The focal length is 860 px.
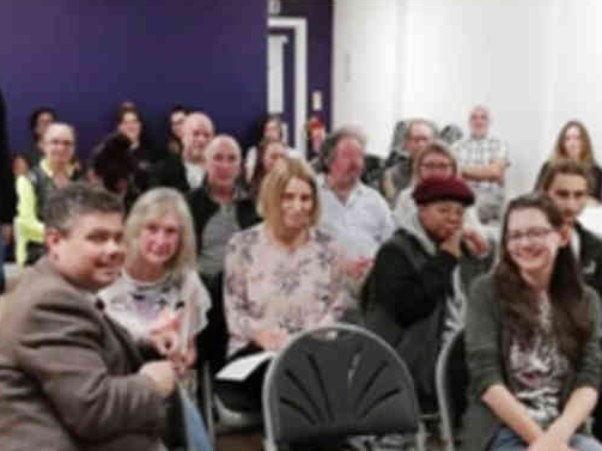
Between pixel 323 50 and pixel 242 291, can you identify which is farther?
pixel 323 50

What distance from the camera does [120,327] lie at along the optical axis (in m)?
1.79

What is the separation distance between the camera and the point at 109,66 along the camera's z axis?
5532 mm

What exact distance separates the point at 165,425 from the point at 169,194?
79 cm

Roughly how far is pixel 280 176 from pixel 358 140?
3.31 ft

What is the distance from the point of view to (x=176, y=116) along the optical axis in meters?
5.56

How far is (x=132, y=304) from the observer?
253 cm

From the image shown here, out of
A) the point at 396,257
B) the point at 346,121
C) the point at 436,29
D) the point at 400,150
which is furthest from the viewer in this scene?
the point at 346,121

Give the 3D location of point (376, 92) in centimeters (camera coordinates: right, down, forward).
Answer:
(86, -152, 981)

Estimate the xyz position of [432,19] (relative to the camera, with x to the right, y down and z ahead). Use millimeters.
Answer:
(1292, -2021, 8389)

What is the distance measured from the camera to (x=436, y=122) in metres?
8.30

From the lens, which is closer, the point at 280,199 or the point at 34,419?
the point at 34,419

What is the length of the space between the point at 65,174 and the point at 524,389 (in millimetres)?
3139

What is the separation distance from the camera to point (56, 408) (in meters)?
1.56

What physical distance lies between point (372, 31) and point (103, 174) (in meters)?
6.50

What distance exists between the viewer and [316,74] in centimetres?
1131

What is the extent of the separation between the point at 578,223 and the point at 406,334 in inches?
28.8

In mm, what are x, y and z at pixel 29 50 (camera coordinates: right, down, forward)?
(-1671, -1077, 5395)

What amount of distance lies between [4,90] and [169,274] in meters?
3.32

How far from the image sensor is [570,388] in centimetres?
214

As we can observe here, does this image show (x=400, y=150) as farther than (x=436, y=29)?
No

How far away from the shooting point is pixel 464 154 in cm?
644

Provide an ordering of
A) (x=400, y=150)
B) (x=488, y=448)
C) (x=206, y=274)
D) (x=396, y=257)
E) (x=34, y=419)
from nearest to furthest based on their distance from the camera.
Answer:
(x=34, y=419), (x=488, y=448), (x=396, y=257), (x=206, y=274), (x=400, y=150)
